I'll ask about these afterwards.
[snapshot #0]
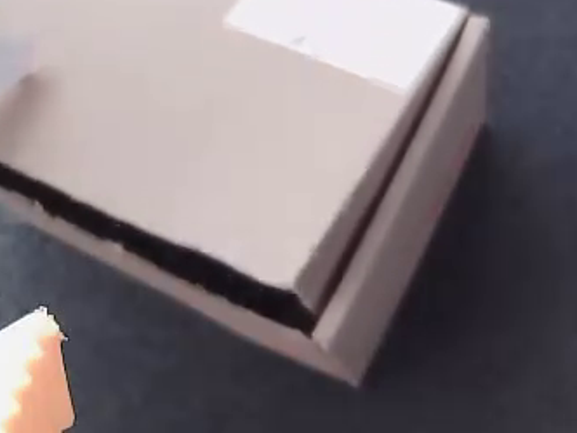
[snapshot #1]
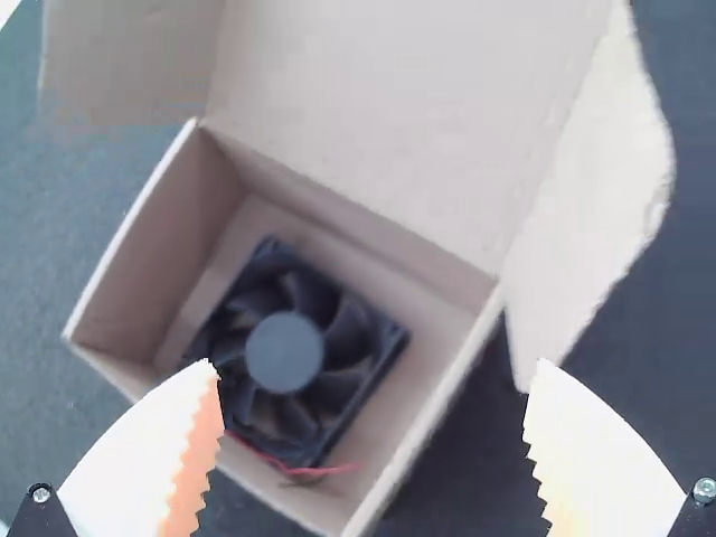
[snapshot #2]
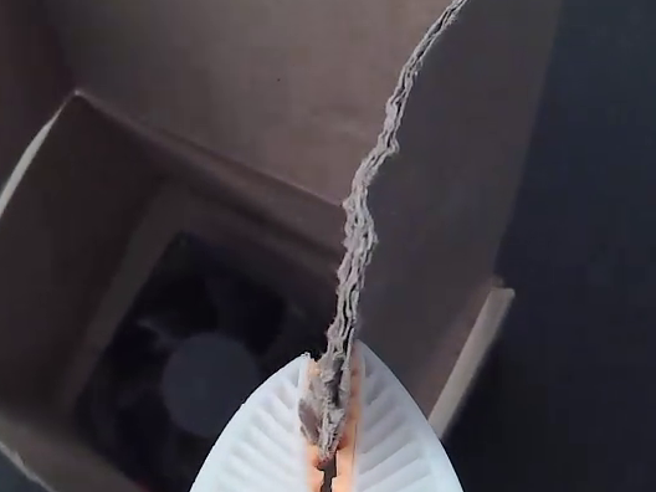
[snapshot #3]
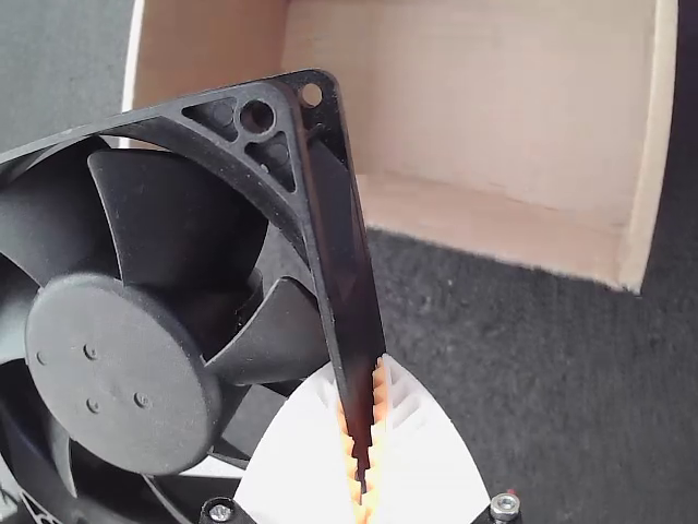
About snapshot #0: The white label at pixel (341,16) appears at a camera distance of 326 mm.
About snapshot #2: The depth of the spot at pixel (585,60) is 303 mm.
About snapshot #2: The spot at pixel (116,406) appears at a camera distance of 256 mm.
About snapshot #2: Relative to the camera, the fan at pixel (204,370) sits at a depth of 252 mm.
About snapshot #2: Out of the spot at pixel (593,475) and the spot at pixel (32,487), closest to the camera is the spot at pixel (593,475).
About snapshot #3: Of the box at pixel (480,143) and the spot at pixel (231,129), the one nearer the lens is the spot at pixel (231,129).
